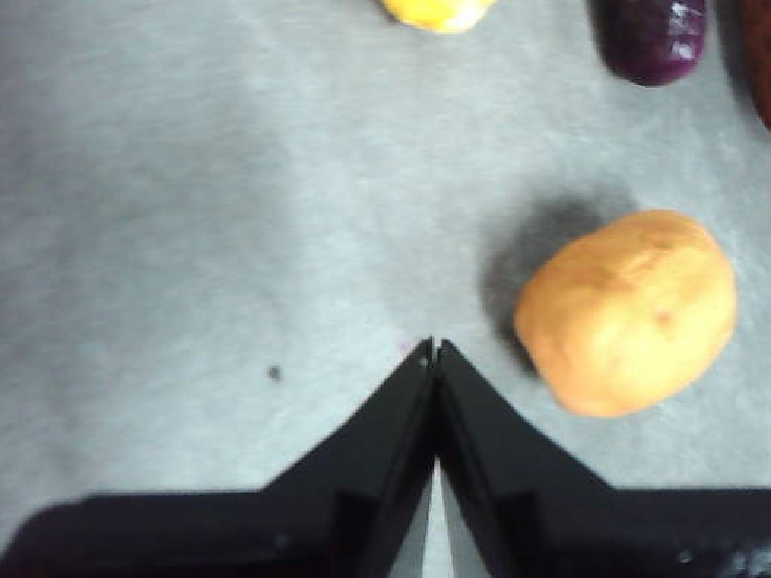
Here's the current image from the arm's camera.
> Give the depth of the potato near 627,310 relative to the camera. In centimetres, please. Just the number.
20.2
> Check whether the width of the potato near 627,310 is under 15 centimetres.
Yes
